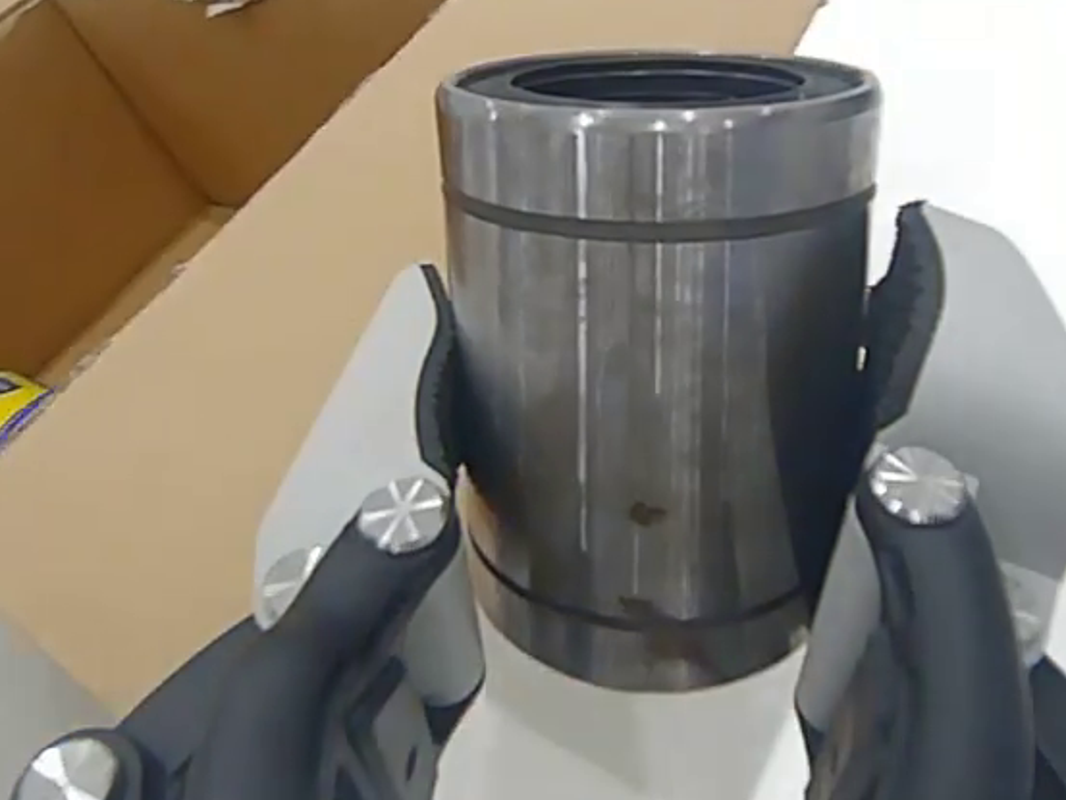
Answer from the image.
What's the overall length of the steel cylinder?
=> I'd guess 0.079 meters.
Width of the steel cylinder please.
=> Approximately 0.047 meters.
